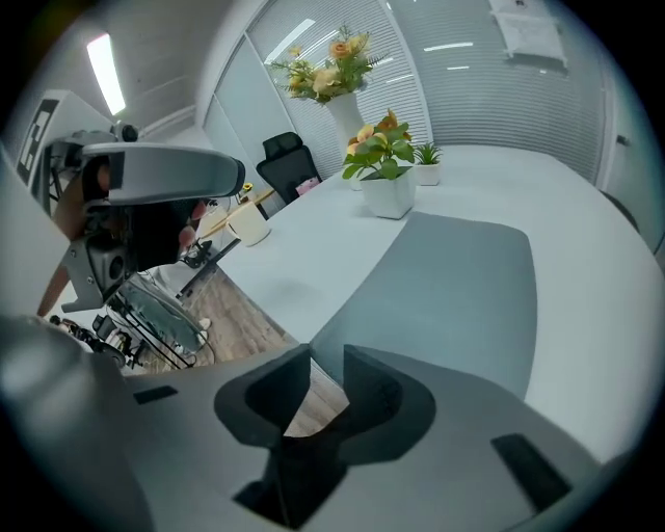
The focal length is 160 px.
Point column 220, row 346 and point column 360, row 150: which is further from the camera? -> point column 220, row 346
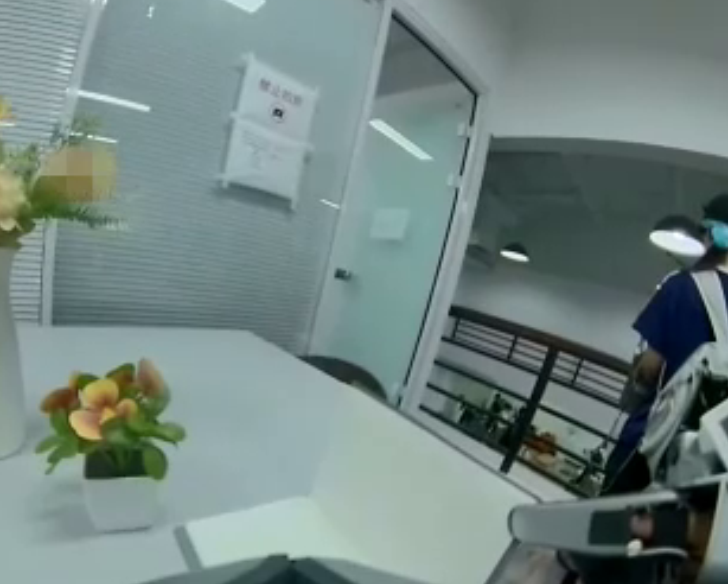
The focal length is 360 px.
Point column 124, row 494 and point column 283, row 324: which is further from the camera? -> point column 283, row 324
